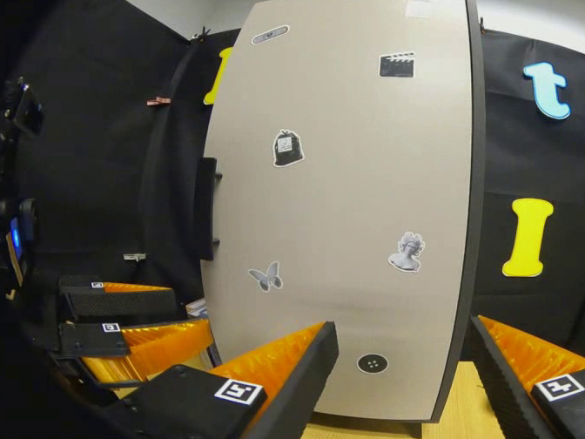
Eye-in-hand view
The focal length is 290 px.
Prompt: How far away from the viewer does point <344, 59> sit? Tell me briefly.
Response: Roughly 0.278 m.

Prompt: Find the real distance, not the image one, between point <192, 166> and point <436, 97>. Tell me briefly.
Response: Around 0.929 m, point to point.

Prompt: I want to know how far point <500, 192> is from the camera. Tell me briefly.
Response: Approximately 0.666 m.

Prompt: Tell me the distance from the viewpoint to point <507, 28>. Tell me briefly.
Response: Maybe 0.575 m.

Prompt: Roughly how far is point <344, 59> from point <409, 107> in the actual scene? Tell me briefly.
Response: Around 0.108 m, point to point.

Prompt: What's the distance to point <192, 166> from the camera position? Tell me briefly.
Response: Somewhere near 0.999 m.

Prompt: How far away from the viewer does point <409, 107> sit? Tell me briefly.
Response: Estimated at 0.255 m.

